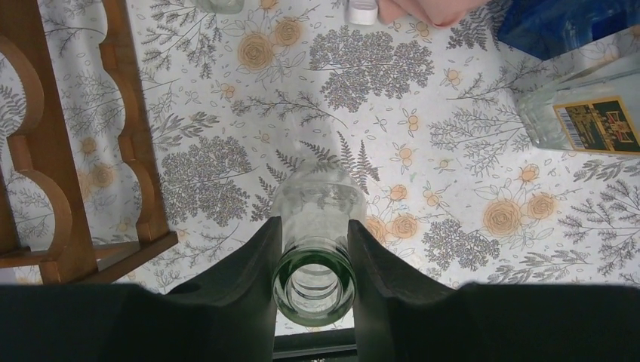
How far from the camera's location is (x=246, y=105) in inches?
14.35

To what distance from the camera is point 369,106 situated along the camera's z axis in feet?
1.154

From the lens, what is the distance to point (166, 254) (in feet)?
1.311

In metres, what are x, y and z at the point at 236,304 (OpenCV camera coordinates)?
(-0.017, 0.024, 0.065)

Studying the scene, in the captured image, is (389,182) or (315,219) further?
(389,182)

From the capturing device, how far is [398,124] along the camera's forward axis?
35.2cm

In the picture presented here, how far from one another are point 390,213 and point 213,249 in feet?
0.705

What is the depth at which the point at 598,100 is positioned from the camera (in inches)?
8.83

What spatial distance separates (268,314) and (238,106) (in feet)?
0.987

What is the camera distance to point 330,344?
0.398 meters

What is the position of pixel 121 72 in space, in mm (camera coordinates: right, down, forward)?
(-212, -119, 340)

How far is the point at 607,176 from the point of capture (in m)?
0.339

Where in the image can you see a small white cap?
(361, 10)

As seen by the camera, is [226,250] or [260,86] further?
[226,250]

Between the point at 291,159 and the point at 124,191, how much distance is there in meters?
0.212

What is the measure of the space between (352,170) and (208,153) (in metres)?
0.168

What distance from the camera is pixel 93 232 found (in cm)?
40.6

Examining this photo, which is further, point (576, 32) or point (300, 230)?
point (576, 32)
